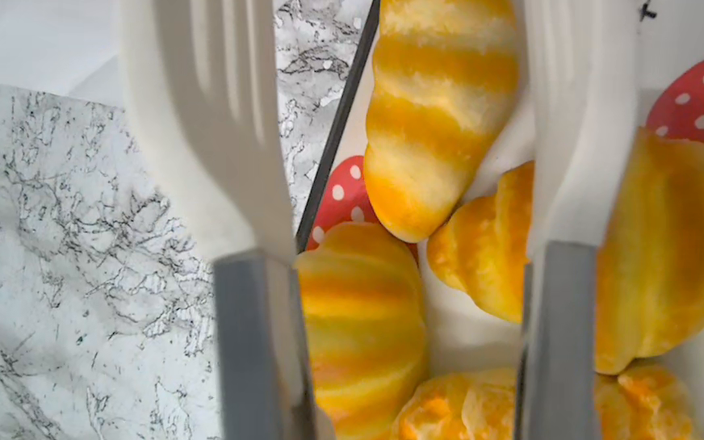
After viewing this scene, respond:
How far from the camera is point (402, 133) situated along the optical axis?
20.9cm

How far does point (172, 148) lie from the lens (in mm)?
68

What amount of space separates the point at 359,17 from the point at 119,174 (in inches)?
6.77

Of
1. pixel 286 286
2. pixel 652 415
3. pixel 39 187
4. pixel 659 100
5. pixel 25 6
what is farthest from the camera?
pixel 39 187

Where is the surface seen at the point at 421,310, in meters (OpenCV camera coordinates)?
(0.030, 0.035, 0.228)

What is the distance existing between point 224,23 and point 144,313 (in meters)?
0.280

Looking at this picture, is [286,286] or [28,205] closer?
[286,286]

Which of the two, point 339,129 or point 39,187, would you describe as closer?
point 339,129

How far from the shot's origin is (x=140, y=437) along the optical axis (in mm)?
331

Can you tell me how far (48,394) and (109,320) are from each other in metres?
0.071

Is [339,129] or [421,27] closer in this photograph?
[421,27]

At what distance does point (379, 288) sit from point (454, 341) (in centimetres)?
4.6

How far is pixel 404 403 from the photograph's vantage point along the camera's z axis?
0.713 ft

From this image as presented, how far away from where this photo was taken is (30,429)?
0.378 metres

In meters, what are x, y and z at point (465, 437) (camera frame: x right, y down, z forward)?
(0.043, 0.075, 0.198)

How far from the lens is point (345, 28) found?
263 mm

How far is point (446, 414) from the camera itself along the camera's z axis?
0.657 feet

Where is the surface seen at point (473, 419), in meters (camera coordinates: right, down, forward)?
(0.043, 0.065, 0.187)

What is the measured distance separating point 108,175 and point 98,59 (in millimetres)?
96

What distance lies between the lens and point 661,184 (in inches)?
6.19

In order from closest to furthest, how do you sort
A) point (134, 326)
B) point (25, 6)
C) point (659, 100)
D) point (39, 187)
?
1. point (659, 100)
2. point (25, 6)
3. point (134, 326)
4. point (39, 187)

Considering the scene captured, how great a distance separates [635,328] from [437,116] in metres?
0.099

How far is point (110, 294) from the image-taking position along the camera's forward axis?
0.342m
